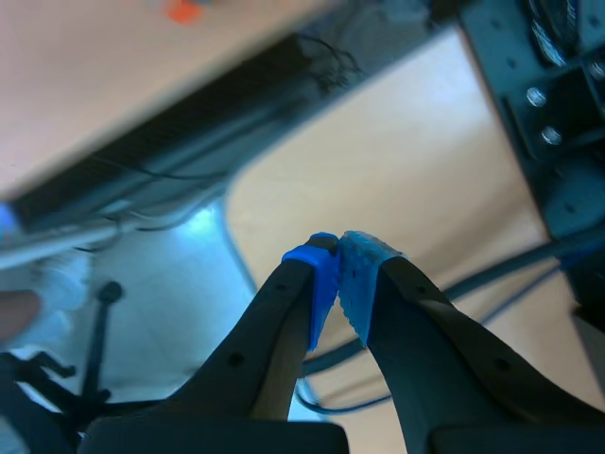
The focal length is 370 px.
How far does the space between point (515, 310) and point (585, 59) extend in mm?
192

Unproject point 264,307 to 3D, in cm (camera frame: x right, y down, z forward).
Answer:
(-0.9, 1.7, 8.4)

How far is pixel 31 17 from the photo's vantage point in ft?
1.03

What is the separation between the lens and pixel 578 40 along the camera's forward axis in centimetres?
25.5

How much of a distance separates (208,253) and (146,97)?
74.7cm

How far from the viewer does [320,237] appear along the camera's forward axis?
0.13m

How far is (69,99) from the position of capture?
0.33m

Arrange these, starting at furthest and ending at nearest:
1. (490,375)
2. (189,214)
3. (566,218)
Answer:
1. (189,214)
2. (566,218)
3. (490,375)

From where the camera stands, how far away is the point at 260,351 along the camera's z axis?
0.230 feet

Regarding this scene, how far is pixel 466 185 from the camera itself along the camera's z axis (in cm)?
29.5

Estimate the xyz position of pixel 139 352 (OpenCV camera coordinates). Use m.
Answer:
(-0.502, 0.356, 1.115)

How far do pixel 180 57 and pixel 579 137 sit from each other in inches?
12.39

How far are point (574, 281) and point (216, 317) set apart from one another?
0.93 m

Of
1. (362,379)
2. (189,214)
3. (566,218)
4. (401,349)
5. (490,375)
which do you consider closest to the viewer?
(490,375)

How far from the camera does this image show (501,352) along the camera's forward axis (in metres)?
0.07

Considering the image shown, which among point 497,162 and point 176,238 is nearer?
point 497,162

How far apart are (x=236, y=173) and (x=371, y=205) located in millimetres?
115

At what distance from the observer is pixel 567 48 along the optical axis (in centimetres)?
25.6

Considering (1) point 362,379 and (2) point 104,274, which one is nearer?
(1) point 362,379

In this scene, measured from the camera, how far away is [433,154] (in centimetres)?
29.4

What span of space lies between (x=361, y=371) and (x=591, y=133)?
0.834ft

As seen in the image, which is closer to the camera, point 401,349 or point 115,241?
point 401,349

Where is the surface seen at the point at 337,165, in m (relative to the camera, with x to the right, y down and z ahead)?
(0.025, -0.056, 0.302)
